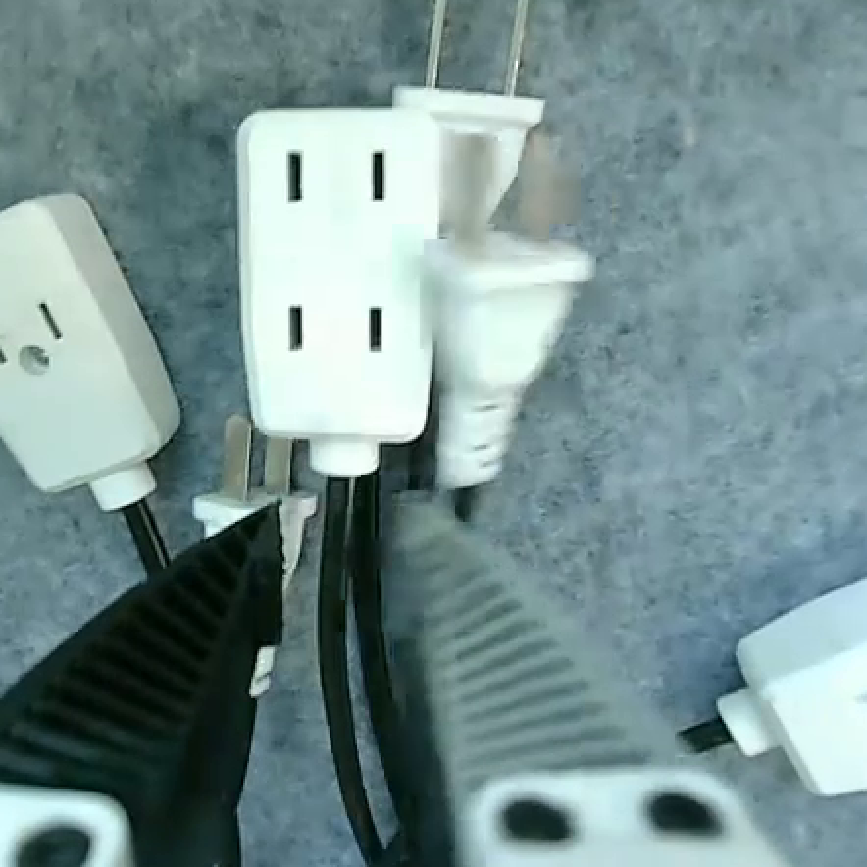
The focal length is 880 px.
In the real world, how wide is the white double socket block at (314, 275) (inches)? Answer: That'd be about 1.1 inches.
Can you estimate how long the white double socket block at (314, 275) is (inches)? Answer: Best guess, 2.2 inches.
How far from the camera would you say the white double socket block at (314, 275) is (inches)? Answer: Maybe 5.3 inches.
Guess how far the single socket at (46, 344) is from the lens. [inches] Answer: It's 6.0 inches away.
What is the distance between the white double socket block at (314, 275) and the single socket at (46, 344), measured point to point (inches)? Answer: Best guess: 2.0 inches.
